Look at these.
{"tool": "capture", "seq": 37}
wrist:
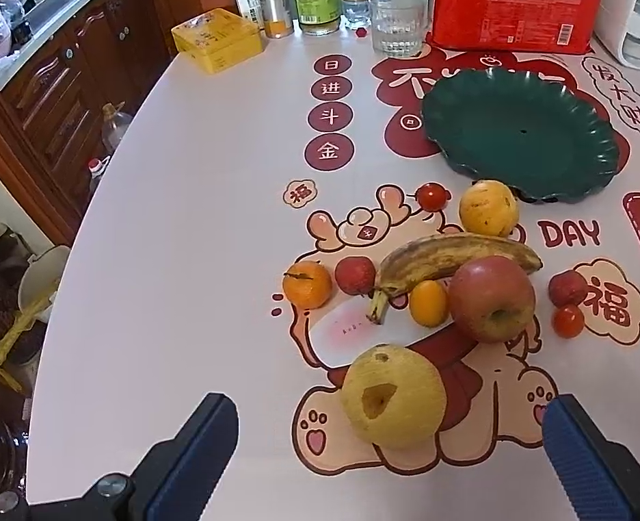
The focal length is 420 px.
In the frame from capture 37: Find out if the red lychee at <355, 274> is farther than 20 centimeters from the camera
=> yes
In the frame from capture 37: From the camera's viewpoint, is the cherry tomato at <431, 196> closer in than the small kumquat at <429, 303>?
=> no
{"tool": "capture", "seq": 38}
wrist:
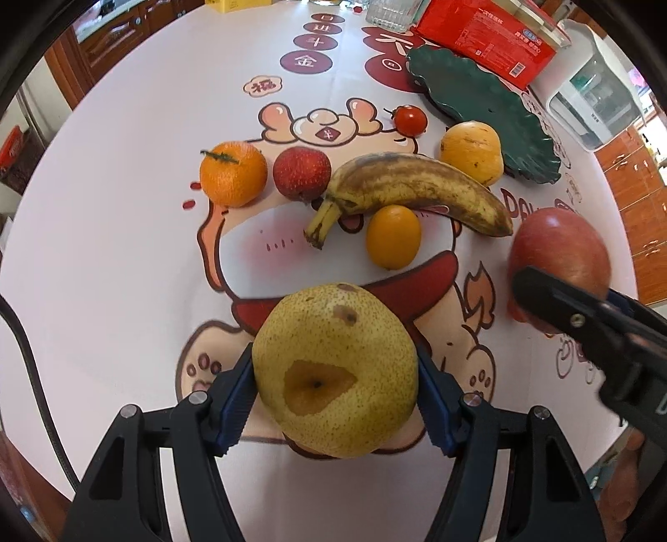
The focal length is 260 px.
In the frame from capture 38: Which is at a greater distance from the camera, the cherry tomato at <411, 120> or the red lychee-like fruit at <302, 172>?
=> the cherry tomato
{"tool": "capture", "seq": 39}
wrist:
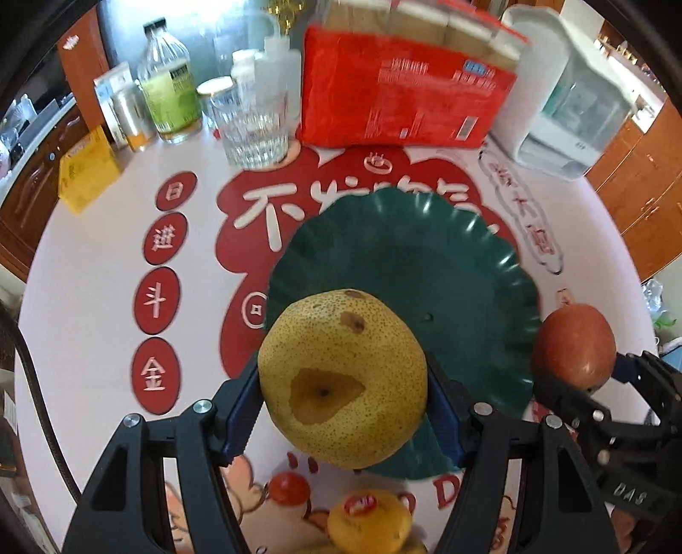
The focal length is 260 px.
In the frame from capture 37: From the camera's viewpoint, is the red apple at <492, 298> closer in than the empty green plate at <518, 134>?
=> yes
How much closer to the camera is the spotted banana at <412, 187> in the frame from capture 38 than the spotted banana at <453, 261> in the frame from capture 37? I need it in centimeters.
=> 19.3 centimeters
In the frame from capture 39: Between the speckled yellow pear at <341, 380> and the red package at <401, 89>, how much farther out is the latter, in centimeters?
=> 13.3 centimeters
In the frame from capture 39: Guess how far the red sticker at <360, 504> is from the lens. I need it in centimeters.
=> 11.6 centimeters
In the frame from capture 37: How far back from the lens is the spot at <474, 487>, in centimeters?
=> 25.5 centimeters
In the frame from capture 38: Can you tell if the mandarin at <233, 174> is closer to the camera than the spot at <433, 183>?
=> yes
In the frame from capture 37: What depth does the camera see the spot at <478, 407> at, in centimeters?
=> 28.8 centimeters
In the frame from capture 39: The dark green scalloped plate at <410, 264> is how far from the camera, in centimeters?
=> 21.9 centimeters
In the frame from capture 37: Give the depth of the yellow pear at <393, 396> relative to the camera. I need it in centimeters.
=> 25.1 centimeters
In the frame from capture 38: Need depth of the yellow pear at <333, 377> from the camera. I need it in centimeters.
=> 8.1 centimeters
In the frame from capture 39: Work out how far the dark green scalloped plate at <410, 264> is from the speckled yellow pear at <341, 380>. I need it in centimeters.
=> 15.9 centimeters
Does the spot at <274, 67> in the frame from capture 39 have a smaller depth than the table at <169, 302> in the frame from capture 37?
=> yes
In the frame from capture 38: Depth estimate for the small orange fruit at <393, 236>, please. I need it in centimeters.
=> 13.2 centimeters
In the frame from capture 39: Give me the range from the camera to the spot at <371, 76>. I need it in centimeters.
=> 19.4 centimeters
